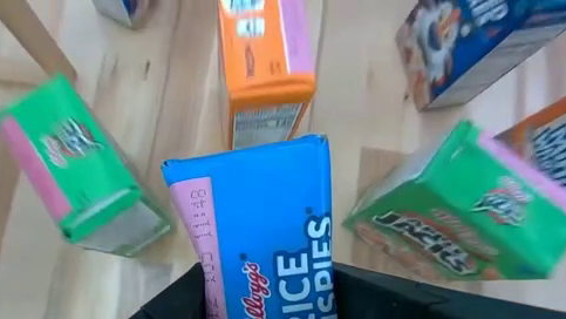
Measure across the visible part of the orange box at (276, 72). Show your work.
Real span ≈ 4.5 cm
Endpoints: (221, 74), (313, 72)
Span in pixels = √((313 - 221)² + (74 - 72)²) = 92 px
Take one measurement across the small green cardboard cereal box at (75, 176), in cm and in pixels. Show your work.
Real span ≈ 4.0 cm
Endpoints: (42, 199), (116, 148)
Span in pixels = √((116 - 42)² + (199 - 148)²) = 90 px
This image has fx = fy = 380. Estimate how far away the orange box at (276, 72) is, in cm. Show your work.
Distance from the camera = focal length × real span / span in pixels = 380 × 4.5 / 92 = 18.6 cm
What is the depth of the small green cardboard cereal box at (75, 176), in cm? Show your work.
Distance from the camera = focal length × real span / span in pixels = 380 × 4.0 / 90 = 16.9 cm
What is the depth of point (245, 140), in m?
0.240
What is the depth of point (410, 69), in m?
0.311
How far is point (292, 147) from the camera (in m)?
0.085
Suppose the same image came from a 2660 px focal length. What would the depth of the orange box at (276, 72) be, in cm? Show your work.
Distance from the camera = focal length × real span / span in pixels = 2660 × 4.5 / 92 = 130.1 cm
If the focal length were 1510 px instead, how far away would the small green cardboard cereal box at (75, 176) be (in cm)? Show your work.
Distance from the camera = focal length × real span / span in pixels = 1510 × 4.0 / 90 = 67.1 cm
